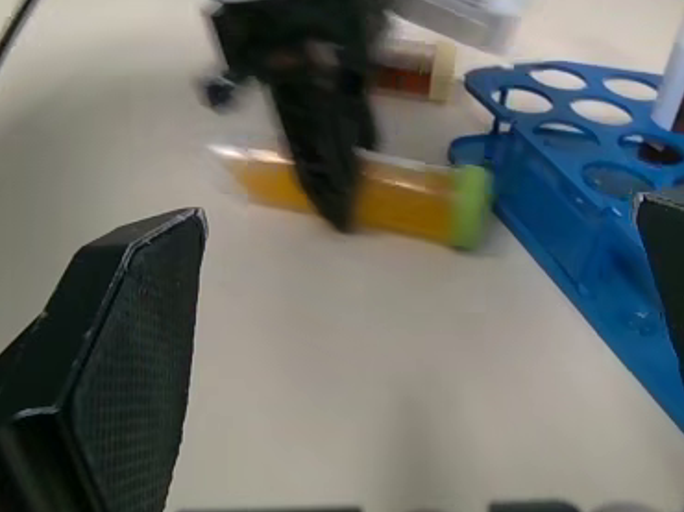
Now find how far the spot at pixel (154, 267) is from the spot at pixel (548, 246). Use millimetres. Roughly 230 millimetres.
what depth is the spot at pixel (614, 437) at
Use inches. Roughly 9.1 inches.
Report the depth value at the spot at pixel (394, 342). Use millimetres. Roughly 257 millimetres.
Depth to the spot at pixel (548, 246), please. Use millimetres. Roughly 289 millimetres.
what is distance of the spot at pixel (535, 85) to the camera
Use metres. Roughly 0.330 metres.
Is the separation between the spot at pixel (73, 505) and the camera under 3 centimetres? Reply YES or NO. NO.
